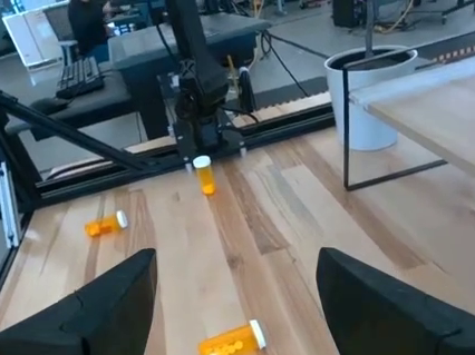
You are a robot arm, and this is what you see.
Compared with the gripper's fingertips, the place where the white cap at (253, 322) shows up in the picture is lower.
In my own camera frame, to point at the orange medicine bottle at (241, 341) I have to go down.
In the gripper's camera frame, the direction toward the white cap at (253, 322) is down.
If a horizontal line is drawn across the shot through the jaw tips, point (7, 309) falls below it.
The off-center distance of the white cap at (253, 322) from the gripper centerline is 0.036 meters to the right.
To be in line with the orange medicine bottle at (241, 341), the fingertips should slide 0.024 meters to the right.
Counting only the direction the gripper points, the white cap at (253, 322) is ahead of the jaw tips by 0.193 meters.
